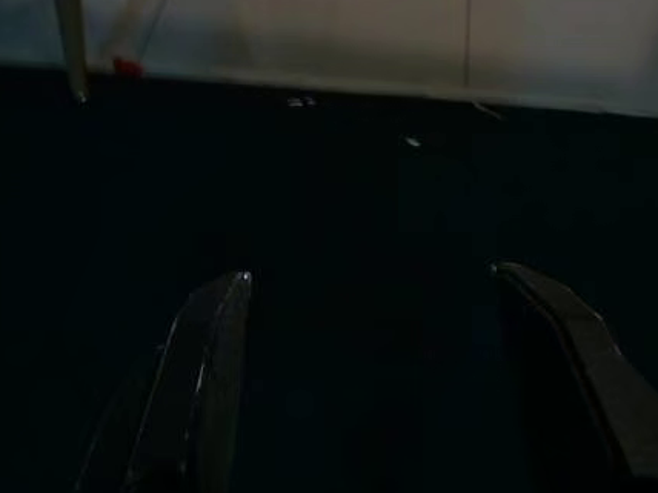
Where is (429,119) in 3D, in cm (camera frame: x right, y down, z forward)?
(16.2, -20.6, 99.7)

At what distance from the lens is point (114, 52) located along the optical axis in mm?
1079

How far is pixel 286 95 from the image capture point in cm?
102.3

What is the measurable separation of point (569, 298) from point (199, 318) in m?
0.05

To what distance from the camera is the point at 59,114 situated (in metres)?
1.01

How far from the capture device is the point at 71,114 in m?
1.01

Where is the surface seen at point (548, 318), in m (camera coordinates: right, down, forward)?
(0.030, 0.010, 0.087)

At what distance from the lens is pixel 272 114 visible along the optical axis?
100.2 centimetres

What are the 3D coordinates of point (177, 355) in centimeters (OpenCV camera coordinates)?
(-1.9, 1.4, 8.1)

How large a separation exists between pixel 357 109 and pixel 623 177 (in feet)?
1.38

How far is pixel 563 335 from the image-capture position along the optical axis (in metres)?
0.08

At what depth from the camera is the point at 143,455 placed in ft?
0.23

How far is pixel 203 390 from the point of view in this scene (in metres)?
0.08

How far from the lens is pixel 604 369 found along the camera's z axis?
79mm

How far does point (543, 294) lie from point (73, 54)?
3.331 feet

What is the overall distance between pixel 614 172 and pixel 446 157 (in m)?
0.25
